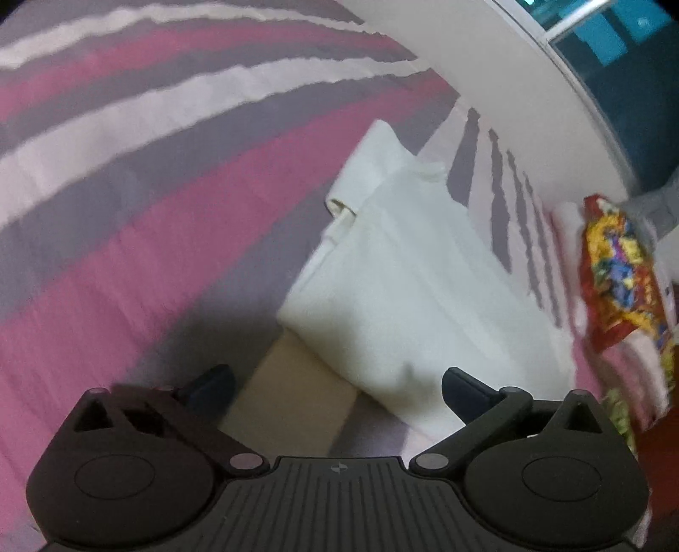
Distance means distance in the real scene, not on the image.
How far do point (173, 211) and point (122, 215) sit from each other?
0.029 m

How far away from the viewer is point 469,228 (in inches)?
14.17

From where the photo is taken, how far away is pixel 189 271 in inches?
5.67

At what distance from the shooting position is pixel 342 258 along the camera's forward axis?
0.200m

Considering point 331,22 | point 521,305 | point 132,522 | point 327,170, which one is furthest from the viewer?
point 331,22

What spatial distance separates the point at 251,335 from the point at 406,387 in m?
0.101

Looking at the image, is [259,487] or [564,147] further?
[564,147]

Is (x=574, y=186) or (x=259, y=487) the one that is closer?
(x=259, y=487)

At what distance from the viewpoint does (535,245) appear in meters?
0.604

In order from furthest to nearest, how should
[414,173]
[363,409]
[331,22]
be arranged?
1. [331,22]
2. [414,173]
3. [363,409]

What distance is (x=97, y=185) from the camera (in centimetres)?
12.7

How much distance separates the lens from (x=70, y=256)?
10.7cm

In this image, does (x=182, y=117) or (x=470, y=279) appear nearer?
(x=182, y=117)

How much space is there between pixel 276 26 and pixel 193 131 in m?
0.355

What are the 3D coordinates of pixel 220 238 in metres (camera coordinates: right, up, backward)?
(-0.065, 0.030, -0.163)

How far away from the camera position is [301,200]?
214mm

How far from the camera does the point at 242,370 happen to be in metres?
0.139

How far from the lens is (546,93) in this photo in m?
0.791

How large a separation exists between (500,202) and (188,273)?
1.925 feet

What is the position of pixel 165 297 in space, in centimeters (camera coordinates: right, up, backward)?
(-8.0, -0.2, -13.1)

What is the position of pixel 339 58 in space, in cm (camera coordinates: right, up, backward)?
(0.0, 38.7, -41.8)

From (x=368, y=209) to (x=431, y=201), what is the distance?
109 mm

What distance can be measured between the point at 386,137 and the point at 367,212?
0.114m
